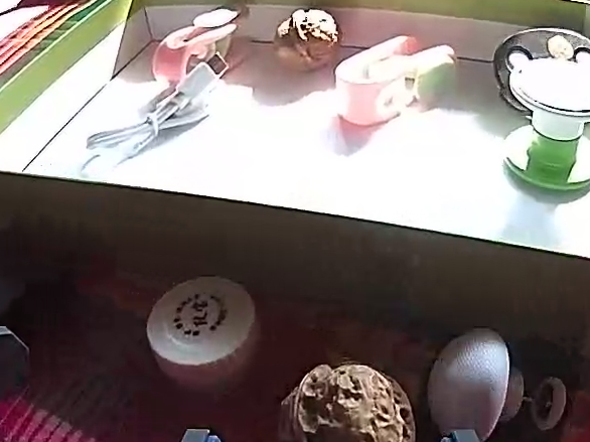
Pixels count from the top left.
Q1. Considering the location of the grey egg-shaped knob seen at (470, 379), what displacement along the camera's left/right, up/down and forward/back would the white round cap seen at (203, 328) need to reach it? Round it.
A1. 2 inches right, 0 inches down and 1 inch back

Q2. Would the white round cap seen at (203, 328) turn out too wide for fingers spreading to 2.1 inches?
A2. no

